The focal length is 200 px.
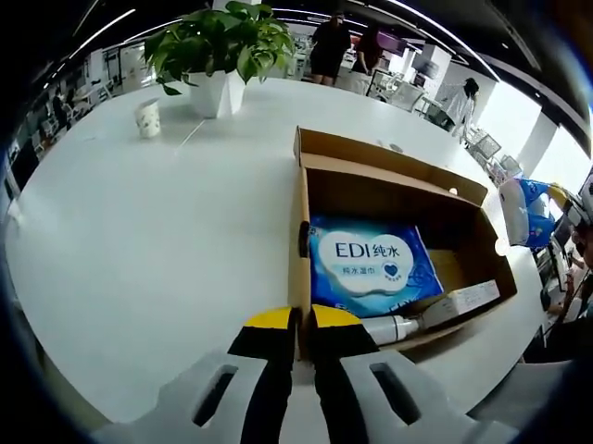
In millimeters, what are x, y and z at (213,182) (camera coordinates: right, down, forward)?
(-134, -55, 268)

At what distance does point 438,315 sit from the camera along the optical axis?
147 mm

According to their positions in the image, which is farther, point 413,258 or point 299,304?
point 413,258

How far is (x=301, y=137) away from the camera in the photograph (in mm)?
299

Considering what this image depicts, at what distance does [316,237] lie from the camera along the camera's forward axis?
202 mm

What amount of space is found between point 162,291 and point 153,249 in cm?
5.8

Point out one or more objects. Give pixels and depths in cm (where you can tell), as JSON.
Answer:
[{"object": "white table", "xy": [139, 240], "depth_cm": 18.5}, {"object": "potted plant", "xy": [219, 52]}, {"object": "paper cup", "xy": [146, 117]}]

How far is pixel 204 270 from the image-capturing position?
0.611 ft

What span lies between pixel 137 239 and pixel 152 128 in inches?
11.92

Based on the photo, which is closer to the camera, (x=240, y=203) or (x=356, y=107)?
(x=240, y=203)

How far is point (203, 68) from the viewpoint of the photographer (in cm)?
27.4

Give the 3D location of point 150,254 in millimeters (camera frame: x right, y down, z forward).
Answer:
(-183, 43, 179)

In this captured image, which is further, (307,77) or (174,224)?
(307,77)

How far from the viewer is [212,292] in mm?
173

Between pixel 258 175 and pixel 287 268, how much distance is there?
15.8 cm

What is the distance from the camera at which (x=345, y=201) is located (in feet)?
0.681

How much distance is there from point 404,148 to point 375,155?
0.789 ft

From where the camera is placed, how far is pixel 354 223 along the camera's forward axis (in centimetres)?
22.1
